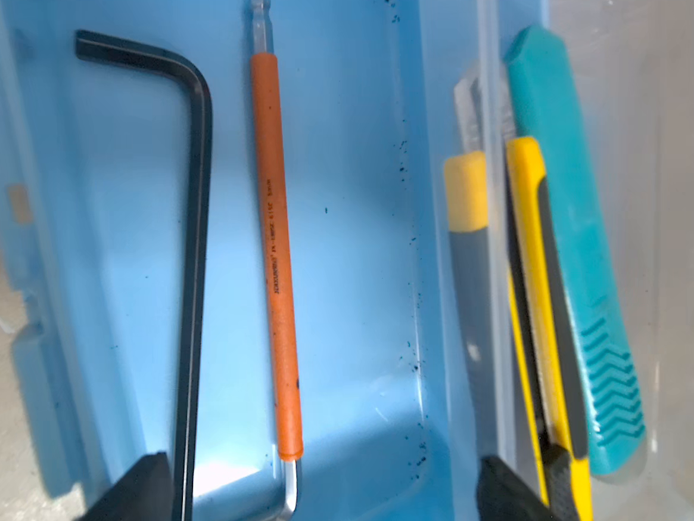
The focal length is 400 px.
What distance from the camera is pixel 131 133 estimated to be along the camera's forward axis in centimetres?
13.8

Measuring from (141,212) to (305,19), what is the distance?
0.327 ft

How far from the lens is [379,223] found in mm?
195

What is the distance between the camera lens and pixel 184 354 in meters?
0.156

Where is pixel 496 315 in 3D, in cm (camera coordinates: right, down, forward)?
(4.0, 1.4, 11.3)

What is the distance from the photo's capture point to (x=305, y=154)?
17.2 centimetres

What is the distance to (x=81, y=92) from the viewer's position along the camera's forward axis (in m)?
0.129

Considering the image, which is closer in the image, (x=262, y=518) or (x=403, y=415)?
(x=262, y=518)

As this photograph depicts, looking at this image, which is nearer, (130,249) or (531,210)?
(531,210)

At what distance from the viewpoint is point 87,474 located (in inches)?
3.36

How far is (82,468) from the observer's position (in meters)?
0.085

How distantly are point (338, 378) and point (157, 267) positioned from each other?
9.5 centimetres

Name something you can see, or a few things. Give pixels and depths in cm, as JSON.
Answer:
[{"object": "black hex key", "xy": [197, 277], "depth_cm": 15.4}, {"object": "toolbox", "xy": [340, 154], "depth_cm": 18.0}]

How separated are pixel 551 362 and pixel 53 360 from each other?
0.132 metres

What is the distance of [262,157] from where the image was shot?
0.160 m

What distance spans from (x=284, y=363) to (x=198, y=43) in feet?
0.405

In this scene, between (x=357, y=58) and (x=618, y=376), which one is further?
(x=357, y=58)

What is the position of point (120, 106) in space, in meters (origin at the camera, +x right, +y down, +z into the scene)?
(-0.080, -0.051, 0.135)
